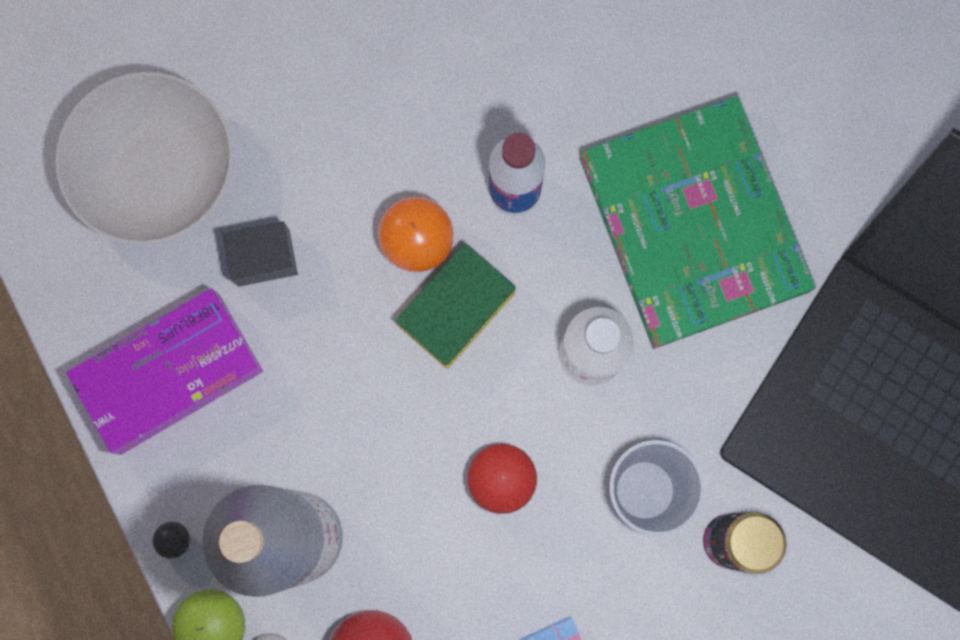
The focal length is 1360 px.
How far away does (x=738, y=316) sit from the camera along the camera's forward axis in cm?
130.9

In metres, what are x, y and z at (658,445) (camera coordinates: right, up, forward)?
(0.162, -0.114, 1.229)

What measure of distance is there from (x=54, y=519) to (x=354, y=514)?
935 millimetres

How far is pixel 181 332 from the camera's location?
129.4cm

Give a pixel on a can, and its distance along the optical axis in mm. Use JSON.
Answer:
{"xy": [745, 542], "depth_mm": 1172}

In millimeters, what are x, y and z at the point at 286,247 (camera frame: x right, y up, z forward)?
(-186, 70, 1304)

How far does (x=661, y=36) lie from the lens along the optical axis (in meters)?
1.379

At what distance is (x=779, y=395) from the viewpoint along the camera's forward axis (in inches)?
51.68

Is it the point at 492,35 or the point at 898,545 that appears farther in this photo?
the point at 492,35

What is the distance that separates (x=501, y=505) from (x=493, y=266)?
0.230 m

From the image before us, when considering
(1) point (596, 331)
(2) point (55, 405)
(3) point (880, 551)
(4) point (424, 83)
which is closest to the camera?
(1) point (596, 331)

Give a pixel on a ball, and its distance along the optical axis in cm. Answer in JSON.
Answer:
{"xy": [171, 540], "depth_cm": 127.1}

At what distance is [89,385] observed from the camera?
1.287m

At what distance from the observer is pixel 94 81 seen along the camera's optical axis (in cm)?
137.4

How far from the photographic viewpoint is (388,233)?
128.9 centimetres

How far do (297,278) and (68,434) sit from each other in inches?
35.45

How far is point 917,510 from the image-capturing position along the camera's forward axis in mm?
1296

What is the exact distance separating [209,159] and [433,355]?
0.984ft

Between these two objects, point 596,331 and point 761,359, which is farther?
point 761,359
